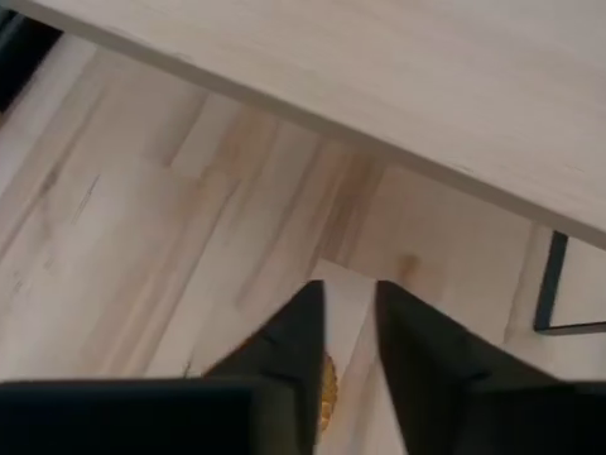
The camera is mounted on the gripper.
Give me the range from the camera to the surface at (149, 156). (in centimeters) Somewhere near 28.9cm.
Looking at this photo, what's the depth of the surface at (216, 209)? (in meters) Looks like 0.281m.
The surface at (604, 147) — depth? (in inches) Close to 5.6in.
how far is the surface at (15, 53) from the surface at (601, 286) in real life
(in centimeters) I get 44.3cm.
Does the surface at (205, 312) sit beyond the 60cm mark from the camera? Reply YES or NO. NO.
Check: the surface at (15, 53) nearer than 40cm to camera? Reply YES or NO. YES.
